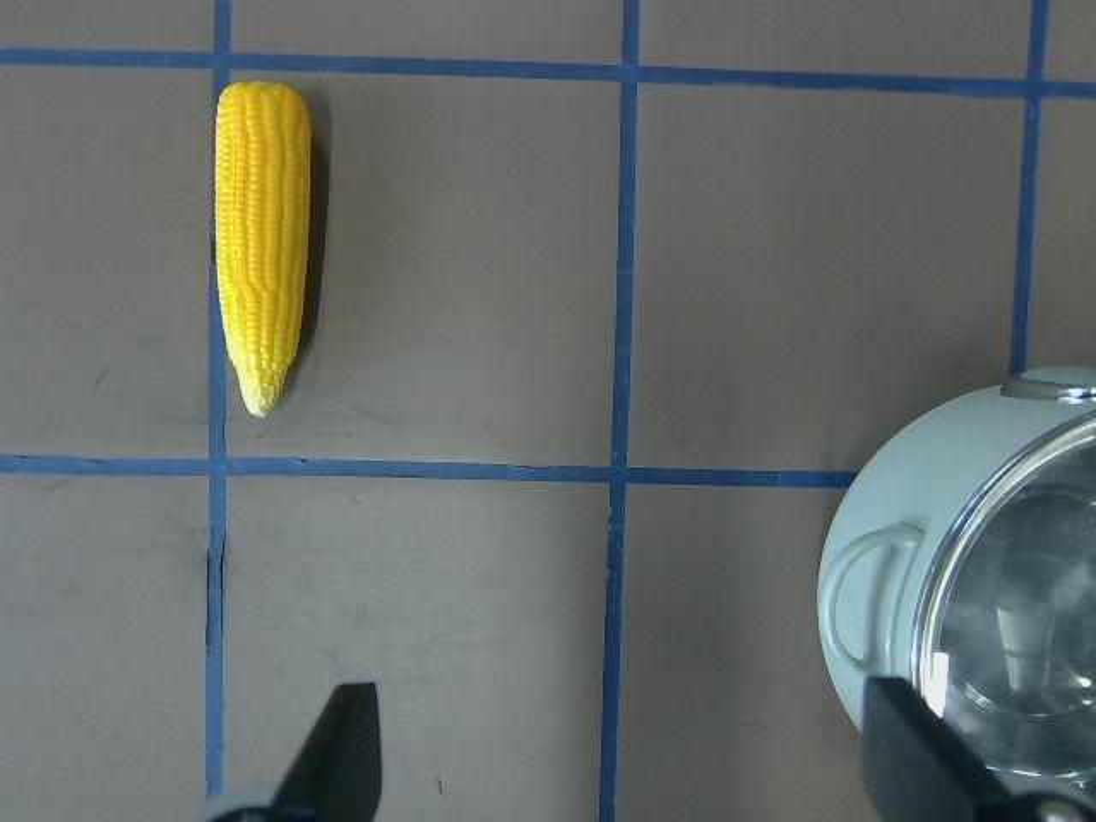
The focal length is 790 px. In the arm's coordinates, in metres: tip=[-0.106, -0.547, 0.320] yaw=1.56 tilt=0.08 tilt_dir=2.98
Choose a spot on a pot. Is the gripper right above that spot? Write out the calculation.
Pot: pixel (956, 574)
Spot straight below the gripper: (568, 492)
Error right in the picture: about 0.165 m
Error up in the picture: about -0.020 m
Picture right, in the arm's axes = (cos(yaw), sin(yaw)) = (cos(1.56), sin(1.56)) = (0.011, 1.000)
Picture up, in the arm's axes = (-sin(yaw), cos(yaw)) = (-1.000, 0.011)
Move = error right * picture right + error up * picture up = 0.165 * (0.011, 1.000) + (-0.020) * (-1.000, 0.011) = (0.022, 0.165) m
Target = tip + move = (-0.106, -0.547) + (0.022, 0.165) = (-0.084, -0.382) m
Length of the move = sqrt(0.022^2 + 0.165^2) = 0.166 m
Lined up (within 0.02 m)? 0.166 >= 0.02, so no
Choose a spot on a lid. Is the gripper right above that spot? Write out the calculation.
Lid: pixel (1006, 625)
Spot straight below the gripper: (568, 492)
Error right in the picture: about 0.243 m
Error up in the picture: about -0.071 m
Picture right, in the arm's axes = (cos(yaw), sin(yaw)) = (cos(1.56), sin(1.56)) = (0.011, 1.000)
Picture up, in the arm's axes = (-sin(yaw), cos(yaw)) = (-1.000, 0.011)
Move = error right * picture right + error up * picture up = 0.243 * (0.011, 1.000) + (-0.071) * (-1.000, 0.011) = (0.074, 0.242) m
Target = tip + move = (-0.106, -0.547) + (0.074, 0.242) = (-0.032, -0.305) m
Length of the move = sqrt(0.074^2 + 0.242^2) = 0.253 m
Lined up (within 0.02 m)? 0.253 >= 0.02, so no
